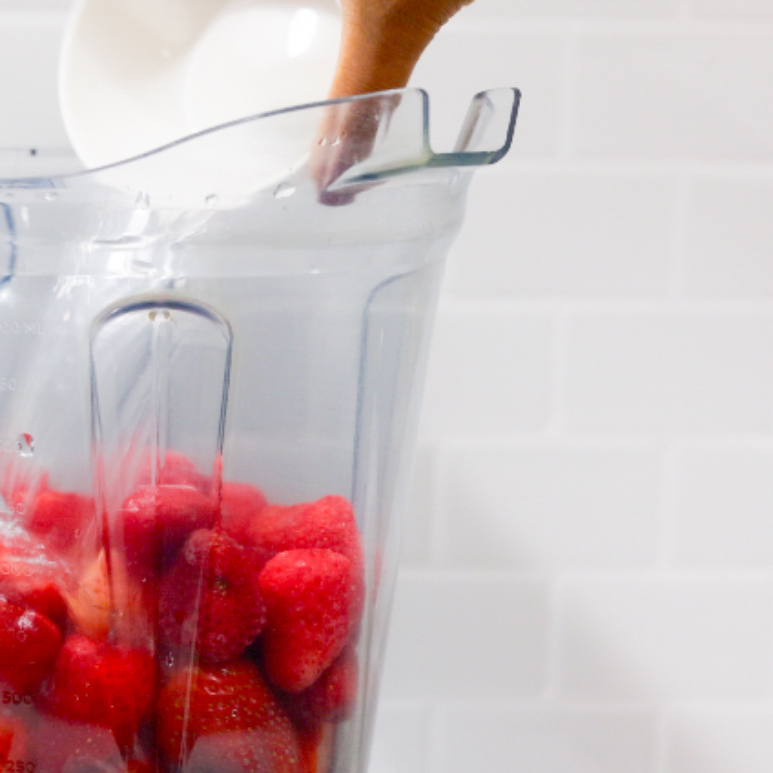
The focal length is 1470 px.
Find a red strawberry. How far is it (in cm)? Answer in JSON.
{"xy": [307, 615], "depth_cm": 38.7}
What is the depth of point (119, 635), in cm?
38.9
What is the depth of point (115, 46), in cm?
44.7
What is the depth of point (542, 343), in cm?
53.7
